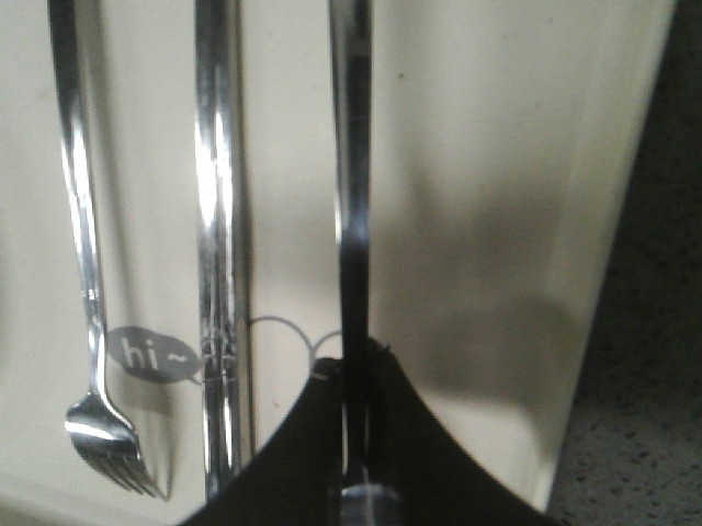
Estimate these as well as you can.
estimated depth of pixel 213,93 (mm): 130
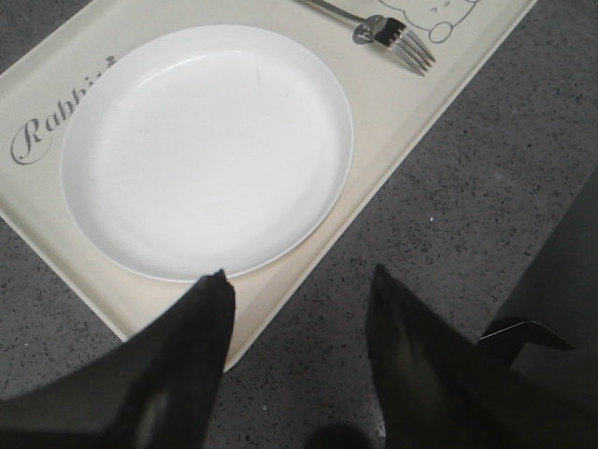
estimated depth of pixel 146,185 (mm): 298
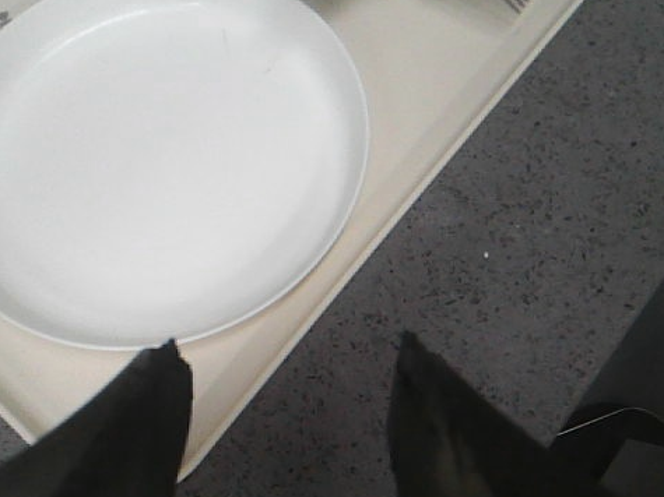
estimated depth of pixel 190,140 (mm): 301
